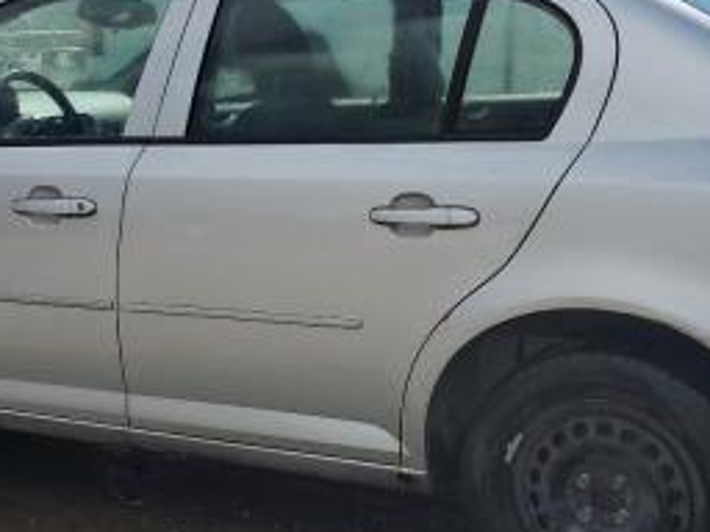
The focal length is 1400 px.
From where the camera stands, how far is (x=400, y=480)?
3.64 metres

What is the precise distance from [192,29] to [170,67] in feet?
0.41

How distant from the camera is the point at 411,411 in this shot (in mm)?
3551

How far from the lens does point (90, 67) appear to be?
4.12 meters

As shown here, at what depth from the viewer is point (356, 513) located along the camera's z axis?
14.3 feet

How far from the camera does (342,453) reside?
3666 millimetres

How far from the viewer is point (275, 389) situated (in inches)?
147

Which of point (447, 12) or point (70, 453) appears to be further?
point (70, 453)

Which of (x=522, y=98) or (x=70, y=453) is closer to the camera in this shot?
(x=522, y=98)

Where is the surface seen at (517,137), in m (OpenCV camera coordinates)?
(0.40, -0.31, 3.43)

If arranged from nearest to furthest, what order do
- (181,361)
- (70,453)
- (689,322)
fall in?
1. (689,322)
2. (181,361)
3. (70,453)

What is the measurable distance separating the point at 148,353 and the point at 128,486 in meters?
0.89

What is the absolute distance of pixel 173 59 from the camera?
12.8 feet

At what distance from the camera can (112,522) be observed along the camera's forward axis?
4.27 metres

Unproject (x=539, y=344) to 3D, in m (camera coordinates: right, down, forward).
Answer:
(0.47, 0.20, 3.53)

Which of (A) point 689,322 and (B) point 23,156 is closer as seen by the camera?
(A) point 689,322

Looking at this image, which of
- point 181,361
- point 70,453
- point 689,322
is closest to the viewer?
point 689,322

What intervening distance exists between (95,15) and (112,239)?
723 mm

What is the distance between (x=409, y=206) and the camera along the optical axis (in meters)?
3.45

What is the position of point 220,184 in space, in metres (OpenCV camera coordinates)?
(-0.36, -0.22, 3.71)

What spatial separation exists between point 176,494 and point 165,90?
139cm

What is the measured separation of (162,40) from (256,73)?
316mm

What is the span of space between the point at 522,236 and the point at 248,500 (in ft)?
5.13
